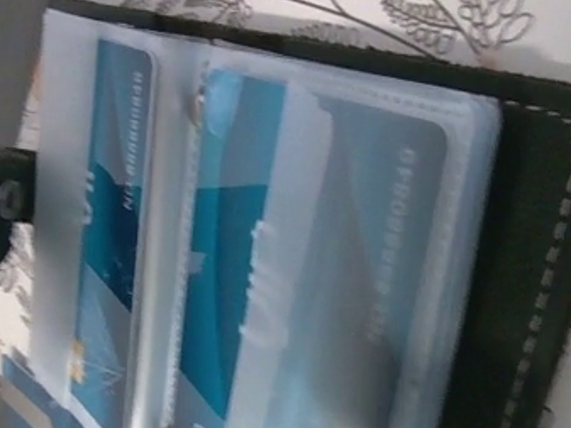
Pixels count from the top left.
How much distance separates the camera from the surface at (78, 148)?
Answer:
165 mm.
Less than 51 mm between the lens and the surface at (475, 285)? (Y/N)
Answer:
N.
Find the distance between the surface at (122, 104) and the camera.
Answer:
148 mm.
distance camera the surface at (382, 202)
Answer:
98 mm.
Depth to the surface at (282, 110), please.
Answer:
112 mm.
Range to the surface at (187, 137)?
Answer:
132 mm.
